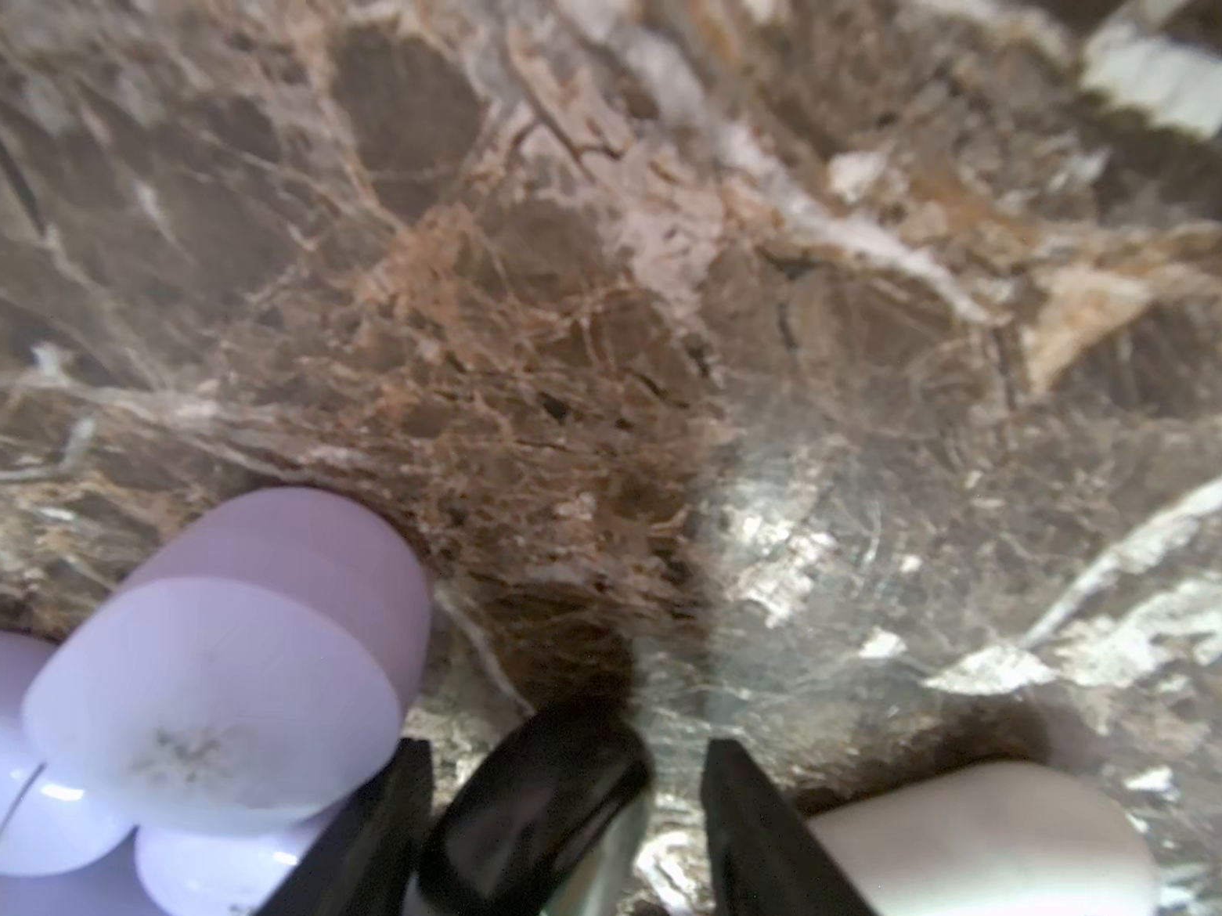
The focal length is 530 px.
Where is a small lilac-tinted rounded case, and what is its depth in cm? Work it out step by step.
Location: (221, 702)
Edges: (141, 566), (359, 784)
Size in pixels = √((359 − 141)² + (784 − 566)²) = 308 px
True size ≈ 3.7 cm
Depth = focal length × true size ÷ size in pixels = 530 × 3.7 ÷ 308 = 6.4 cm
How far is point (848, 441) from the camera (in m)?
0.07
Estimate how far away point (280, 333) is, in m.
0.07
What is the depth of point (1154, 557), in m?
0.08
